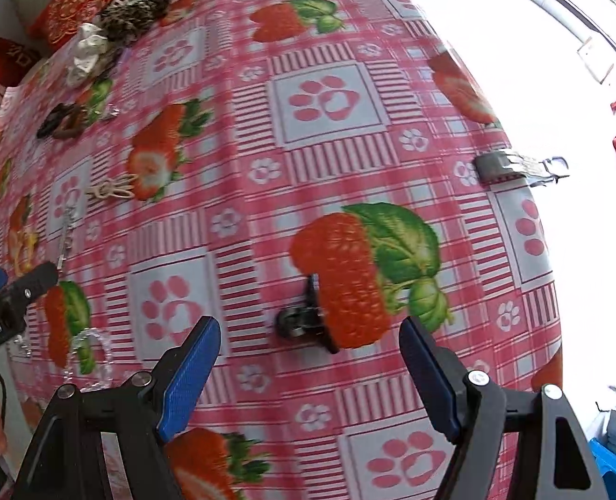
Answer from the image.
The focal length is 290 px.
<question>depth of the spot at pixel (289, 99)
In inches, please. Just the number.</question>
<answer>7.3</answer>
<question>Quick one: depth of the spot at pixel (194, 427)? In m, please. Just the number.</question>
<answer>0.151</answer>
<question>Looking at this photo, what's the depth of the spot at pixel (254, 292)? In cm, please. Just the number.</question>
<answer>16.2</answer>
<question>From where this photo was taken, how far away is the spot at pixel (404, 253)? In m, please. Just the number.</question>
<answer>0.156</answer>
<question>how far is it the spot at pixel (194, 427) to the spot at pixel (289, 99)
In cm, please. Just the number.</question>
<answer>23.4</answer>
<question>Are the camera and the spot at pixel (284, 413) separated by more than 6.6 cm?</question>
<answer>Yes.</answer>
